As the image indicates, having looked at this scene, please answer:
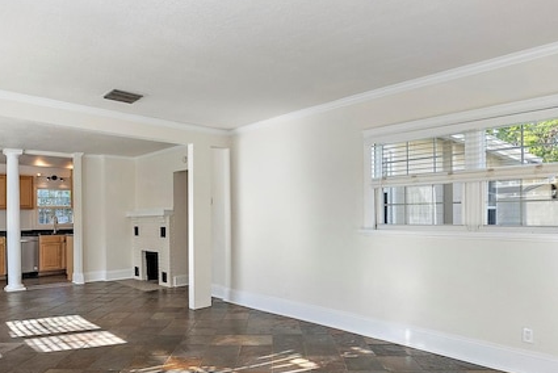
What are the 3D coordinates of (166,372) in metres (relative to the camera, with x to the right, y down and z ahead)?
(-0.93, 1.52, 3.05)

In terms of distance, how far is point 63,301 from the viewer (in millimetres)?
5737

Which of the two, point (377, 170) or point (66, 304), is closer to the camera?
point (377, 170)

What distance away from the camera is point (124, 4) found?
2.31m

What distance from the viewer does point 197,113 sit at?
15.5 feet

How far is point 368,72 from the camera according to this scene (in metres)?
3.57

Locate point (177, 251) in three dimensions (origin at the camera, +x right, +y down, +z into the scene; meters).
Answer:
(-1.87, 1.20, 7.01)

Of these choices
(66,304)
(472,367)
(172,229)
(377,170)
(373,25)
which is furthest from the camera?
(172,229)

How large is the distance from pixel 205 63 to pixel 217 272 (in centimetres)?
362

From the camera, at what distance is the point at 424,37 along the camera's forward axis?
114 inches

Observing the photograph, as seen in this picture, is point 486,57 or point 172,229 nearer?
point 486,57

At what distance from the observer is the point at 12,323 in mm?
4511

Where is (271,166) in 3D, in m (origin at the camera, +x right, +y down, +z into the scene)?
(-0.11, -0.26, 5.16)

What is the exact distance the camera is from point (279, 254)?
5018mm

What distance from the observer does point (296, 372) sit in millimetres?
3080

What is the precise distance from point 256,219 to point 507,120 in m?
3.14

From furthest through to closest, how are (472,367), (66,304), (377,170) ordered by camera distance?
(66,304), (377,170), (472,367)

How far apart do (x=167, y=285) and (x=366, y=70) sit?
5198 mm

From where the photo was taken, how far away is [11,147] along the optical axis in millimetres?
6551

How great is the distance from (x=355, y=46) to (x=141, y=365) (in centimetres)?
311

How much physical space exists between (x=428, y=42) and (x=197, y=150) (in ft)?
10.7

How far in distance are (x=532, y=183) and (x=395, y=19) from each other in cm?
174

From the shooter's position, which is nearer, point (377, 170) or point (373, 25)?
point (373, 25)
